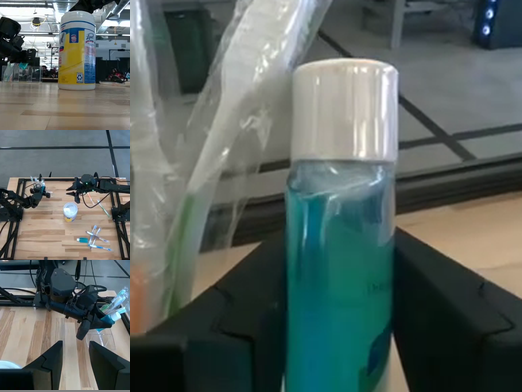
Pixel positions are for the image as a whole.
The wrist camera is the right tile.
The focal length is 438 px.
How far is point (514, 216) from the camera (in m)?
0.287
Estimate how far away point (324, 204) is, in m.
0.077
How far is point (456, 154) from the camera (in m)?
2.029
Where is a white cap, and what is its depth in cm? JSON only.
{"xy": [344, 113], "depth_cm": 8.1}
